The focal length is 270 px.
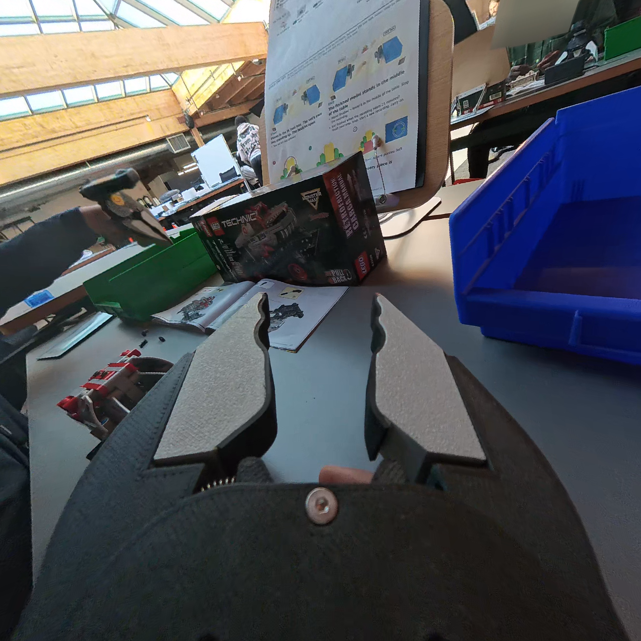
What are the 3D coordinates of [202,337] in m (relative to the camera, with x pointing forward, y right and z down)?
(0.402, -0.176, 0.026)

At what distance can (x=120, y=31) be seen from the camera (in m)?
4.274

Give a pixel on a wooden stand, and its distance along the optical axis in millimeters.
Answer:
[437,110], 331 millimeters

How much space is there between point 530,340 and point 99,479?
235 mm

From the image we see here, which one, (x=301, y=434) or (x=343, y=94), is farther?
(x=343, y=94)

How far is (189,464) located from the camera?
0.060 meters

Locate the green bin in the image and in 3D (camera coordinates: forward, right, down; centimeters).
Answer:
(149, 277), at (54.6, -34.7, -8.6)

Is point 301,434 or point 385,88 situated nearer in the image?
point 301,434

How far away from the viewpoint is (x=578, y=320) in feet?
0.472

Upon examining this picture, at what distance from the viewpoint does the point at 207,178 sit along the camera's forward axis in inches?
157.76

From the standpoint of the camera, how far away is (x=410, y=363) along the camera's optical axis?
8.8cm

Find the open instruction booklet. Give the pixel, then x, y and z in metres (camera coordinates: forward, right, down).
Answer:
(305,312), at (0.352, -0.019, -0.011)

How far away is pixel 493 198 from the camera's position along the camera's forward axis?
0.203m

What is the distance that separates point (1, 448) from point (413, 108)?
662mm

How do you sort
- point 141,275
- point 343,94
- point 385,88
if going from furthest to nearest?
point 141,275 → point 343,94 → point 385,88

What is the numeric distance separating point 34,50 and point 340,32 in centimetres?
624.0

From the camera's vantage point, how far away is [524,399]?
0.546ft

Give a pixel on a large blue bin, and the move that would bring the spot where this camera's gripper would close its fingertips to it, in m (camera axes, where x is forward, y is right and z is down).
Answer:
(555, 243), offset (0.124, 0.242, -0.065)

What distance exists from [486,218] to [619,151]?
22.8 centimetres

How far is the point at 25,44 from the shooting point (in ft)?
12.187

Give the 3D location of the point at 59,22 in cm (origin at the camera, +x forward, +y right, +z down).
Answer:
(445.0, -431.1, -492.5)
